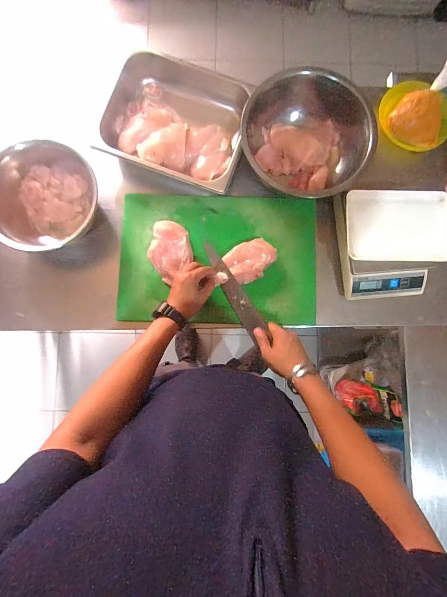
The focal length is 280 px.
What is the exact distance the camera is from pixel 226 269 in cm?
63.1

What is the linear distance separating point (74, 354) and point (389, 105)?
5.209ft

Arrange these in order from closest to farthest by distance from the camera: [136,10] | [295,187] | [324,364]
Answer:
1. [295,187]
2. [324,364]
3. [136,10]

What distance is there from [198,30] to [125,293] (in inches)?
71.07

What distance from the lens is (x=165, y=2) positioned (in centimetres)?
160.1

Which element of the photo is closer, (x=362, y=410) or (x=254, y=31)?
(x=362, y=410)

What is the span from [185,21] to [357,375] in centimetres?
212.2

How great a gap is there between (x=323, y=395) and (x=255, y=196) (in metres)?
0.438

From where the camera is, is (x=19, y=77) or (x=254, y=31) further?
(x=19, y=77)

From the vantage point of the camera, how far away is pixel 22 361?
5.477 feet

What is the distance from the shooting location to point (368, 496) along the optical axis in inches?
16.13

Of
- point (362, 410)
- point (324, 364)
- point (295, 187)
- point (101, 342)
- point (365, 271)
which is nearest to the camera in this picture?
point (365, 271)

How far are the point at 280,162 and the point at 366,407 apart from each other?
3.461 feet

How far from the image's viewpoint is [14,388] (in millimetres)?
1679

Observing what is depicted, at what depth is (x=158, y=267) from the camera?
633 millimetres

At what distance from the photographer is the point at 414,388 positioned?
722 mm

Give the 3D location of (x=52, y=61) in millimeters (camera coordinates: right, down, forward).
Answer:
(-1026, -1416, 1693)

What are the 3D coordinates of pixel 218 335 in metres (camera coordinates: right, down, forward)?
(-0.025, 0.189, 1.459)

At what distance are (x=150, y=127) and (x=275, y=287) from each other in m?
0.465

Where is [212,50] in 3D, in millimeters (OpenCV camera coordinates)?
(-65, -1419, 1617)

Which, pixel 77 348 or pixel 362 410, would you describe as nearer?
pixel 362 410

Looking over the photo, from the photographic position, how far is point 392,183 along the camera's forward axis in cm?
74.8

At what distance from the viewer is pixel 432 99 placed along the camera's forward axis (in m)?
0.627
